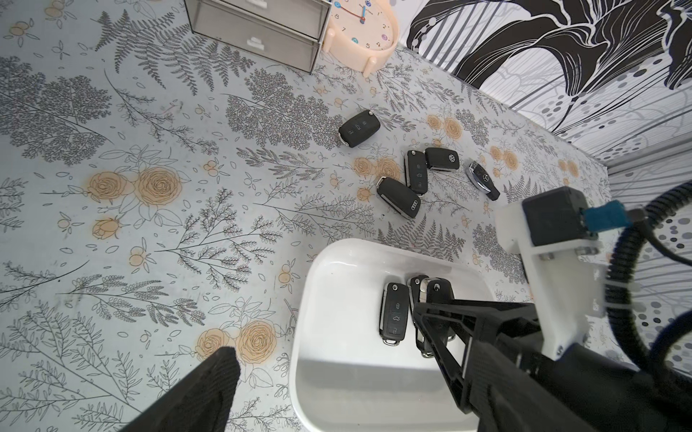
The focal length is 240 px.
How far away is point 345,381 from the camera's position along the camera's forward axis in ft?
0.90

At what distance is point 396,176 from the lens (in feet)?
1.22

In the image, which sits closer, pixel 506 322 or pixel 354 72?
pixel 506 322

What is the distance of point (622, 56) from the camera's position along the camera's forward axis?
44.2cm

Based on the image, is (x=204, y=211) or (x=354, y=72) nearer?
(x=204, y=211)

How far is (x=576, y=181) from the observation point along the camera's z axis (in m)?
0.56

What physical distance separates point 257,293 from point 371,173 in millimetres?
212

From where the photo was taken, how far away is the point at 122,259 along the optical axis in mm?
230

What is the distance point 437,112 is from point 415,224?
0.679ft

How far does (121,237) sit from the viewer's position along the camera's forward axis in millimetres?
233

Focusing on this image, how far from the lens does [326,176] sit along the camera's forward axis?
1.077 ft

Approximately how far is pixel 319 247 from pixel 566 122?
26.28 inches

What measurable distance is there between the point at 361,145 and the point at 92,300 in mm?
331

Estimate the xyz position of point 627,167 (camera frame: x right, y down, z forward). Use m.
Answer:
(0.743, -0.127, 0.651)

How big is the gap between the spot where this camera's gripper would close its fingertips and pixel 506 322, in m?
0.12

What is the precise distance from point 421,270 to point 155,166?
1.079 ft

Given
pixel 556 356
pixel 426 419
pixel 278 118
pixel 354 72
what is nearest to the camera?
pixel 556 356

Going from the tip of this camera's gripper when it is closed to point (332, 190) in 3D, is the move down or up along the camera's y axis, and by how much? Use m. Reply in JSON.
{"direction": "up", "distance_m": 0.085}

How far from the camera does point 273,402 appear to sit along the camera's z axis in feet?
0.82

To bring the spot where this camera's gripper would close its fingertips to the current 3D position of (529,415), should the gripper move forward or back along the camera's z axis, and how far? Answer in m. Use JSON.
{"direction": "back", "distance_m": 0.036}

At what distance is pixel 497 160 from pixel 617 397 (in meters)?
0.43

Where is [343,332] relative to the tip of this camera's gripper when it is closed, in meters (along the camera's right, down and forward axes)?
(-0.007, 0.076, 0.191)

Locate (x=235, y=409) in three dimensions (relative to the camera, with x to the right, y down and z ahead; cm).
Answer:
(-11.1, 17.5, 23.6)

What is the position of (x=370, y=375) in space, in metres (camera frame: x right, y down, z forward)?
(0.024, 0.174, 0.287)

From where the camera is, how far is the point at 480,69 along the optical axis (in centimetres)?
49.1

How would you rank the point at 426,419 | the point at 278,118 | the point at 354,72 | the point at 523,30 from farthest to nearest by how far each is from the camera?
the point at 523,30 → the point at 354,72 → the point at 278,118 → the point at 426,419

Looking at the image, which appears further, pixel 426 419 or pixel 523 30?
pixel 523 30
